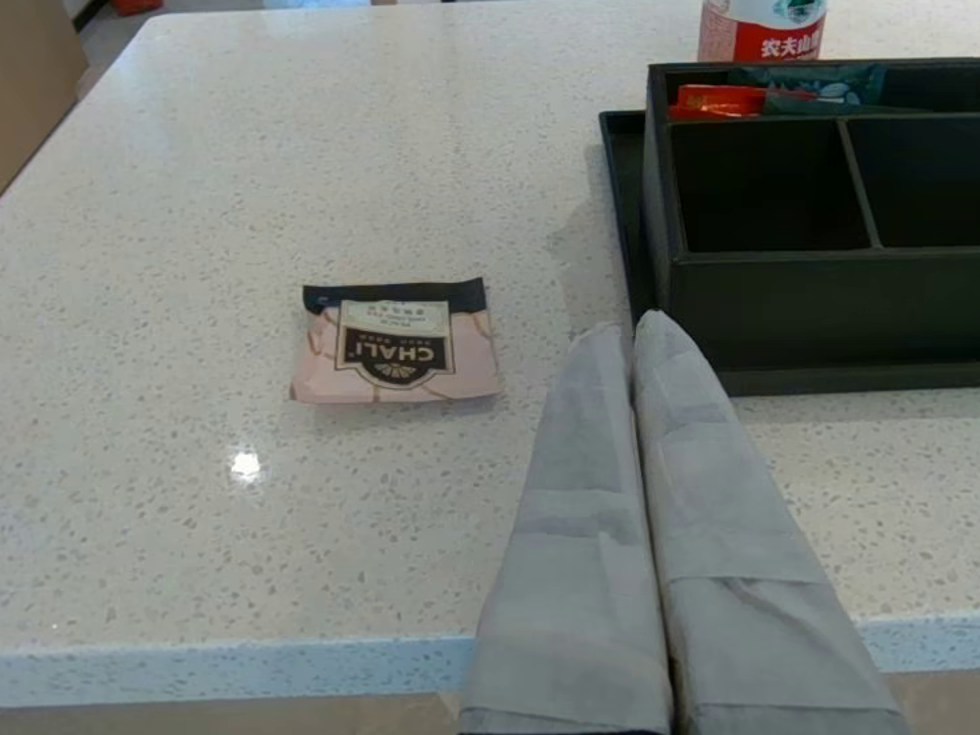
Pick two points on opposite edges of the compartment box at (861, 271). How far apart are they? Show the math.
True size ≈ 11.1 cm
Opposite edges: (858, 114), (863, 360)
Apparent size = √((863 − 858)² + (360 − 114)²) = 246 px
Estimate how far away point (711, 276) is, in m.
0.35
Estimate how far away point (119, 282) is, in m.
0.45
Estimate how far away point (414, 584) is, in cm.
31.7
